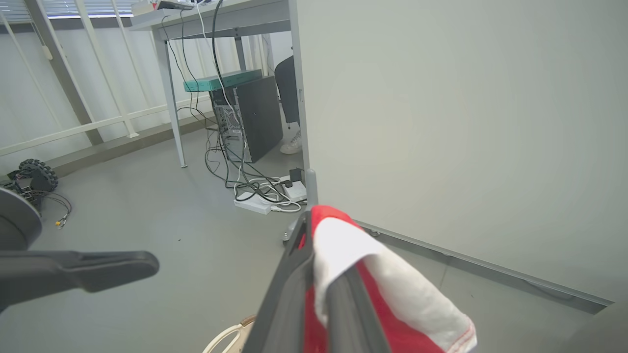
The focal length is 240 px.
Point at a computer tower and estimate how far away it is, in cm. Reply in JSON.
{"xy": [251, 96], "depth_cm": 148.9}
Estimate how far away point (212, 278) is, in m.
0.788
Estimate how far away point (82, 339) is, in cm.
62.5
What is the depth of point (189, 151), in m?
1.848
